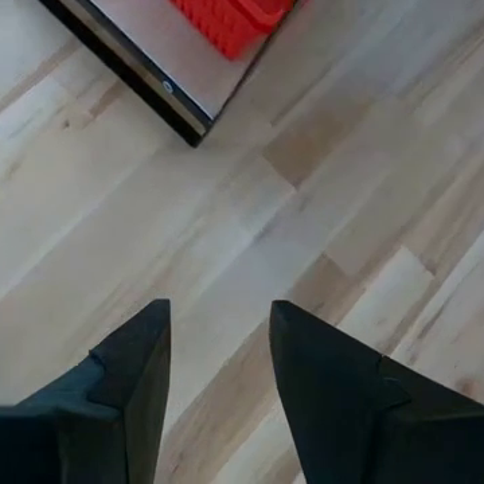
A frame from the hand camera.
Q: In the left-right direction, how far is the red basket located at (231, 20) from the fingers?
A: 0.5 in right
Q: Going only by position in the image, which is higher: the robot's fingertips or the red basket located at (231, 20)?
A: the red basket located at (231, 20)
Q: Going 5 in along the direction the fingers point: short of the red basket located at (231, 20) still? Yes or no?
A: yes
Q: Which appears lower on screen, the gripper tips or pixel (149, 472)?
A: pixel (149, 472)
